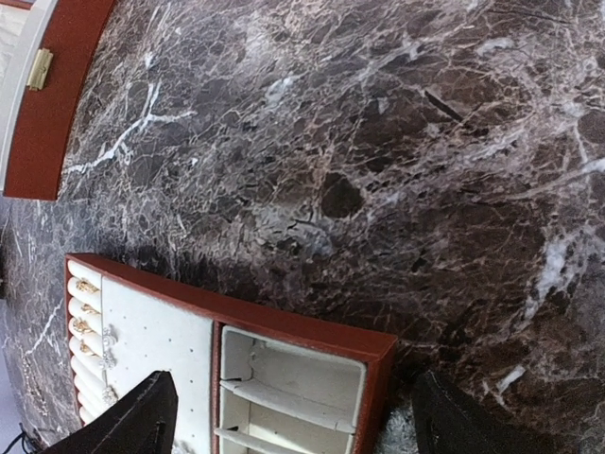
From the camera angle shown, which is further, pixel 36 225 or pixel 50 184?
pixel 36 225

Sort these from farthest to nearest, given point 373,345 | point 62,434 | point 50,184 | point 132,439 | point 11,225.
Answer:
point 11,225, point 62,434, point 50,184, point 373,345, point 132,439

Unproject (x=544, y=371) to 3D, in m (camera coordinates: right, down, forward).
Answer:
(0.081, 0.047, 0.076)

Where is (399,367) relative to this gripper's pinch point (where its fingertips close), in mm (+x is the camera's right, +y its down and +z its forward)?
(36, -3, 8)

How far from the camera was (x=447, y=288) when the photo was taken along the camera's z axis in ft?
0.313

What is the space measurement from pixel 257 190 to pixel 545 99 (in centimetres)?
11.6

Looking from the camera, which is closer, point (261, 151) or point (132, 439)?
point (132, 439)

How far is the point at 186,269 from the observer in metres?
0.153

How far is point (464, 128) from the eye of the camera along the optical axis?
0.094 m

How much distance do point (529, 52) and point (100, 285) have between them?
0.227 meters

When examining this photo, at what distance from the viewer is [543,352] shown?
7.7cm

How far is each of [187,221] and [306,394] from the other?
97 mm

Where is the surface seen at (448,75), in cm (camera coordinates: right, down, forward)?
(5.4, -5.3, 9.6)

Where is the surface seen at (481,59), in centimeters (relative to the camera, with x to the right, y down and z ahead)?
(6.6, -5.9, 8.9)

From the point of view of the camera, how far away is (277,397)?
11.0 cm

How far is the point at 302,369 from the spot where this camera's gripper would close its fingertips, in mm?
19

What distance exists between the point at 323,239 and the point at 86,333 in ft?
0.546

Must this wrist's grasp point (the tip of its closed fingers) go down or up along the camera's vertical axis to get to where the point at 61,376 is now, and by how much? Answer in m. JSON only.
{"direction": "down", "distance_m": 0.106}

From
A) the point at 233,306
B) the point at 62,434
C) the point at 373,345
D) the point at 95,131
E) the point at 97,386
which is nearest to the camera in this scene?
the point at 373,345

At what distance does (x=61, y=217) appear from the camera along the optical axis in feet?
0.806

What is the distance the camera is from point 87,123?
227mm

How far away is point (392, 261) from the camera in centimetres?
10.5

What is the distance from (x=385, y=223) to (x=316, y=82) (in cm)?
6.3

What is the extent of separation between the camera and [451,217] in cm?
9.6

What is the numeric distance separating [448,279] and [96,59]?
0.320 metres

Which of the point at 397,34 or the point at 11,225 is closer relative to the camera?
the point at 397,34

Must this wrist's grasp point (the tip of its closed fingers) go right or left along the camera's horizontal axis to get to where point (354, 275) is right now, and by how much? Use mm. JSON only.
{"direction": "right", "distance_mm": 21}
